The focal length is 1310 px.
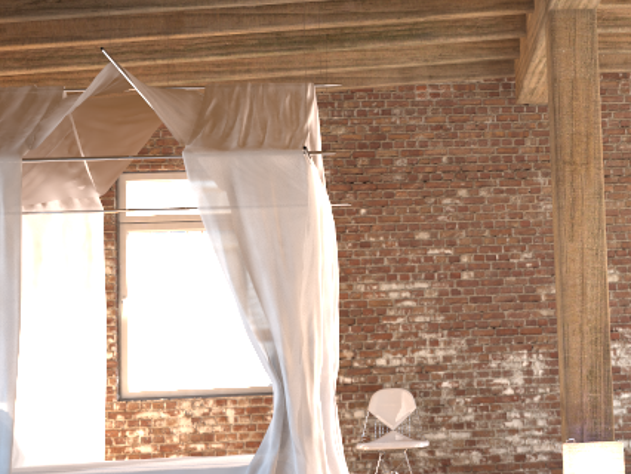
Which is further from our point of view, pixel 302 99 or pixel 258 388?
pixel 258 388

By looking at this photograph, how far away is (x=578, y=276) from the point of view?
7.68m

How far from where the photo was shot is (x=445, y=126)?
10.5 meters

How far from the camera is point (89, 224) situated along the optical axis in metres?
8.85

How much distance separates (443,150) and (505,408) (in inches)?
83.5

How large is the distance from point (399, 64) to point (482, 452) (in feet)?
10.1

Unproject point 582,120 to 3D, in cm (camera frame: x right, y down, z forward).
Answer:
(160, -71, 779)

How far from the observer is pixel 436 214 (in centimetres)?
1044

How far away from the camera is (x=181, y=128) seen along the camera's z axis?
732 cm

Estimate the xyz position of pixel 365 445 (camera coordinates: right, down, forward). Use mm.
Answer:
(369, 1532, 9630)

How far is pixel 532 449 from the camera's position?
1014 centimetres

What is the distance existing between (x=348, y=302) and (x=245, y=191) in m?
3.56

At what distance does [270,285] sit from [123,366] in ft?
12.8

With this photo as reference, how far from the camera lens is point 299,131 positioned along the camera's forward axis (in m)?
7.29

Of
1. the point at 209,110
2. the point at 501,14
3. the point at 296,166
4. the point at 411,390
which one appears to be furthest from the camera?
the point at 411,390

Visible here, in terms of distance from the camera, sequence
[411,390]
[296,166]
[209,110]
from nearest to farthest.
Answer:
[296,166], [209,110], [411,390]

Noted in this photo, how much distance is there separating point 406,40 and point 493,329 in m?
2.44

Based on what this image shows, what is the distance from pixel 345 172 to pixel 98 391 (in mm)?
2842

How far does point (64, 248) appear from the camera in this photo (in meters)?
8.83

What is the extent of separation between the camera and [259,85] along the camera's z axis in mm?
7885

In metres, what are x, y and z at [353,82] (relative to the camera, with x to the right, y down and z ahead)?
(0.30, -1.23, 10.56)

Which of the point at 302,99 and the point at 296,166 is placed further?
the point at 302,99

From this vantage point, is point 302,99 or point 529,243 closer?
point 302,99
